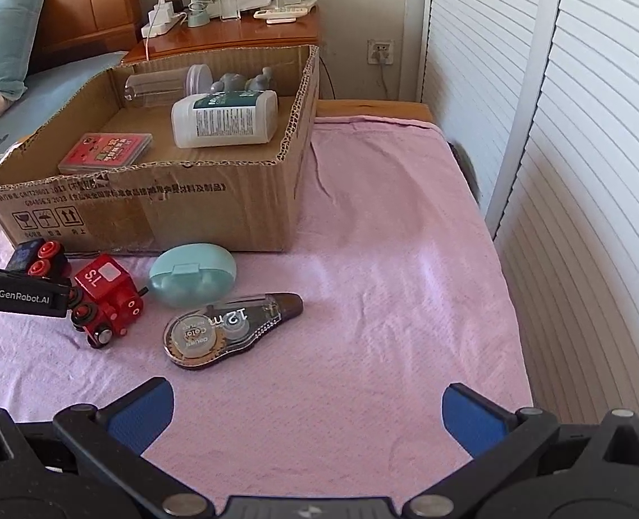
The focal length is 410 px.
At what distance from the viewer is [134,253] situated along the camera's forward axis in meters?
0.29

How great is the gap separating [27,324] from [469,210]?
35.6cm

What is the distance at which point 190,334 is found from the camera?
23.5 centimetres

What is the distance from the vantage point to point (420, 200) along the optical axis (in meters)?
0.33

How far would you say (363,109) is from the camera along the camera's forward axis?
0.45 metres

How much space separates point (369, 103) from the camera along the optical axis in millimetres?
459

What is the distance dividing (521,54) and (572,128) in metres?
0.24

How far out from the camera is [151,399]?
10.4 centimetres

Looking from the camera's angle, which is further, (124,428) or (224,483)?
(224,483)

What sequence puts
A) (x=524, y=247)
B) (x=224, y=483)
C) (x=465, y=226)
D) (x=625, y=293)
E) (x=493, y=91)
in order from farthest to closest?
(x=493, y=91) > (x=524, y=247) > (x=625, y=293) > (x=465, y=226) > (x=224, y=483)

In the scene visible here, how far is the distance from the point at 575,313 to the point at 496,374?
0.31 m

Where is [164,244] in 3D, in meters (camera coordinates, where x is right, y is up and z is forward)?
(-0.111, 0.012, 0.286)

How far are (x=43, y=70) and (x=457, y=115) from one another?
1191 mm

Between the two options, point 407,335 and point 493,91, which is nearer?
point 407,335

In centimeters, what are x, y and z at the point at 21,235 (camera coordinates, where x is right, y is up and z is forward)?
(-24.5, 2.4, 28.2)

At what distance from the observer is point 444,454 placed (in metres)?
0.19

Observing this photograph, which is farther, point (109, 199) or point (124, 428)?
point (109, 199)

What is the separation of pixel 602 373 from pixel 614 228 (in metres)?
0.16

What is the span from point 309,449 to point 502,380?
11.4cm

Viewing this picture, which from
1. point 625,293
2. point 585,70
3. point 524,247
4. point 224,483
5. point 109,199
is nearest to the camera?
point 224,483

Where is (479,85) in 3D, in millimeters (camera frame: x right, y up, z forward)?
(340, 374, 793)

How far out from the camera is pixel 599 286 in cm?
39.2

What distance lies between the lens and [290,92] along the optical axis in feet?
1.47
